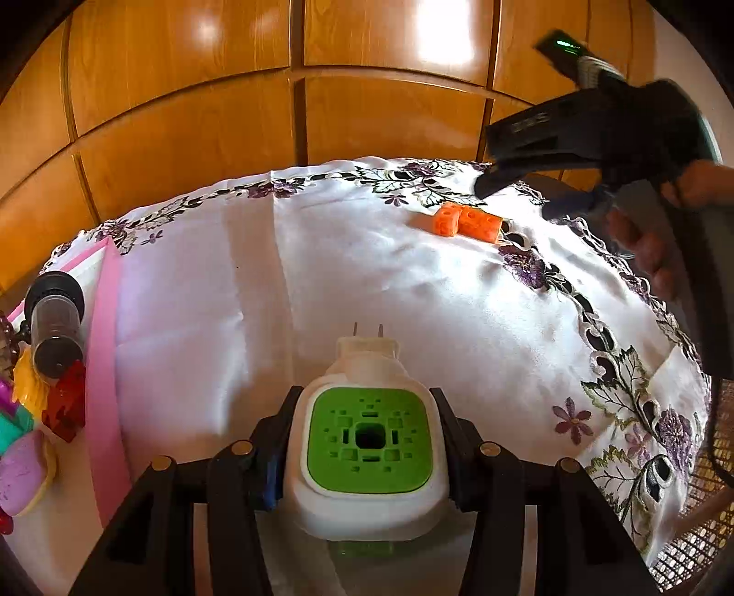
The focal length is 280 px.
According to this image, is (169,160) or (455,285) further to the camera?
(169,160)

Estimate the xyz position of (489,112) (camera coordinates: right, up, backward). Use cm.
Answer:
(26.5, 44.4, -43.6)

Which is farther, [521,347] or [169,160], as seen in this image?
[169,160]

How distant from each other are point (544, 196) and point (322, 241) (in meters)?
0.396

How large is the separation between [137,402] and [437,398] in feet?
0.485

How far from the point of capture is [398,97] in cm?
37.6

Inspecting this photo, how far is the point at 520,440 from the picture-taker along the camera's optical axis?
111 millimetres

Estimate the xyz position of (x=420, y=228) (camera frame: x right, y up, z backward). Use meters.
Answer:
(0.051, 0.085, -0.247)

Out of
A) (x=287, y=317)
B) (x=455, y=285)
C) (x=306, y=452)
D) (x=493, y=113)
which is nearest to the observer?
(x=306, y=452)

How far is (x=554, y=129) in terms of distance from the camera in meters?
0.090

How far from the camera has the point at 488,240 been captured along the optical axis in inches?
9.39

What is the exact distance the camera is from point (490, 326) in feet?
0.539

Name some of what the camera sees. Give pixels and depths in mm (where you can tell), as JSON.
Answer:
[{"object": "white satin cloth", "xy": [320, 284], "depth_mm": 182}, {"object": "pink tray", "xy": [102, 367]}]

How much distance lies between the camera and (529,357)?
147mm

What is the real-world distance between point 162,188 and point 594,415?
57.5 centimetres

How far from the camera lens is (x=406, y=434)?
0.260 feet

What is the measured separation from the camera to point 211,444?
102 mm

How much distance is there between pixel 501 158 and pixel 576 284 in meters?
0.148
